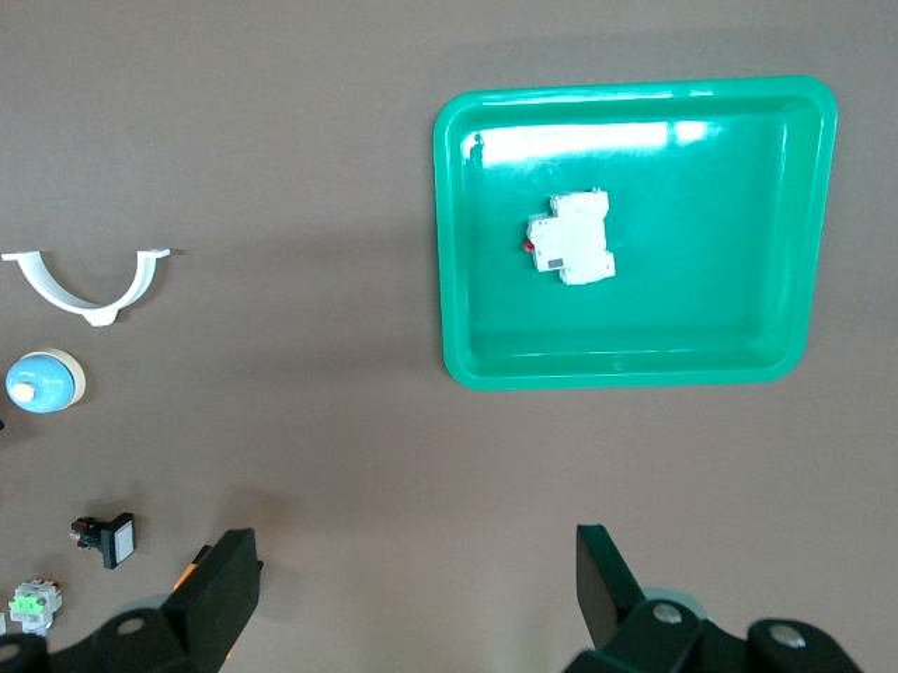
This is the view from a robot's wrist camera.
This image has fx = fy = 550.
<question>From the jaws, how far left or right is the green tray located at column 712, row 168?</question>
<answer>right: 24 cm</answer>
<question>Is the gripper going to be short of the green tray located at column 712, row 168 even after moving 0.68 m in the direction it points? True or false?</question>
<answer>false</answer>
